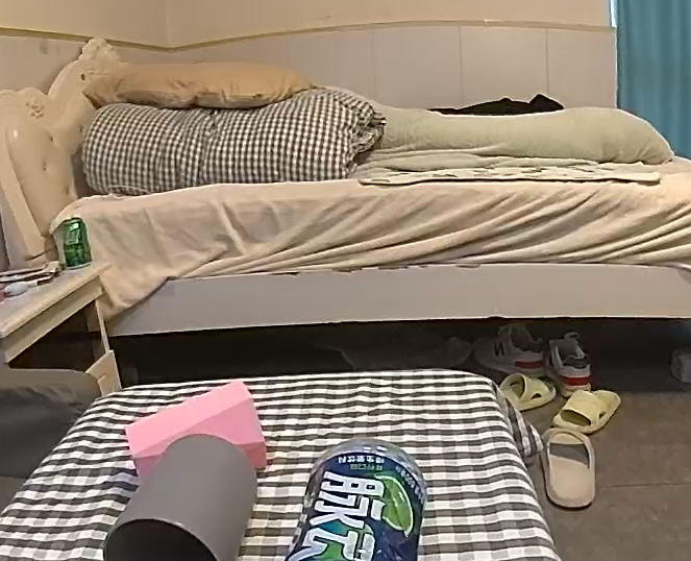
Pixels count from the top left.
(1) Now determine: the point at (x=356, y=187) or the point at (x=290, y=29), which is farther from the camera?
Solution: The point at (x=290, y=29).
(2) Tell me the depth offset from the point at (x=384, y=536) to the point at (x=99, y=65). Answer in feet.
Solution: 6.1 ft.
(3) What's the z-distance of the point at (x=408, y=213) from the camera (feet)?
Solution: 5.0 ft.
